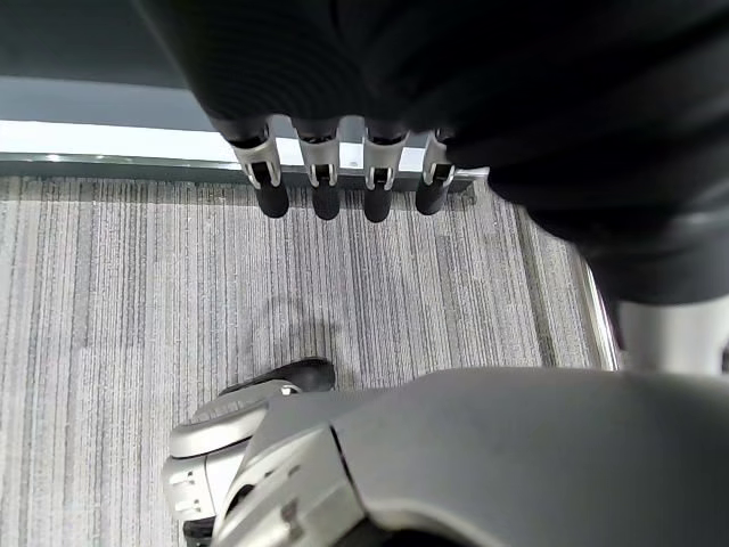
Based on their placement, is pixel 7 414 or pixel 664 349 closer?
pixel 664 349

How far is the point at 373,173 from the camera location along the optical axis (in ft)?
0.459

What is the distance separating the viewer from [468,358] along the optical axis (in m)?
0.669

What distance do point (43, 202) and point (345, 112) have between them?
2.239 ft

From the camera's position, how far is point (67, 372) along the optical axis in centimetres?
51.2

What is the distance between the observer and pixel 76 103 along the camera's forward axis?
1.418 feet

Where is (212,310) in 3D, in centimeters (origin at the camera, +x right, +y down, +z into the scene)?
(-25.9, 2.8, 57.3)

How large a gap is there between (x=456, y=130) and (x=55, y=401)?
665 millimetres

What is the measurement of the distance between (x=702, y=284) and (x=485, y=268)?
656 millimetres

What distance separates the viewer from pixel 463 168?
0.074m

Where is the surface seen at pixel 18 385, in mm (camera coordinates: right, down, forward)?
(-500, 131, 495)

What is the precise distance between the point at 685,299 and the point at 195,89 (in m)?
0.122

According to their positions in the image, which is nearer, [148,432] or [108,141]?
[108,141]

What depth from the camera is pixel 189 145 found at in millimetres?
461

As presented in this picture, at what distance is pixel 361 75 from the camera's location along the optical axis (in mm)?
66

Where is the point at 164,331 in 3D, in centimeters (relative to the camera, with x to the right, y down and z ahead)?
(-32.3, 5.9, 55.1)

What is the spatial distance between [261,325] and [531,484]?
56.6 centimetres

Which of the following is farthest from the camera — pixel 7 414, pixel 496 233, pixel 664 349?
pixel 496 233

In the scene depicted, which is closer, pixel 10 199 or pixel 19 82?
pixel 19 82

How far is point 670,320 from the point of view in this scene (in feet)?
0.280

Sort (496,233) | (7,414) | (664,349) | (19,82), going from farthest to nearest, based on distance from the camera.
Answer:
(496,233) → (7,414) → (19,82) → (664,349)

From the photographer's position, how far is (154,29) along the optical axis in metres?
0.065
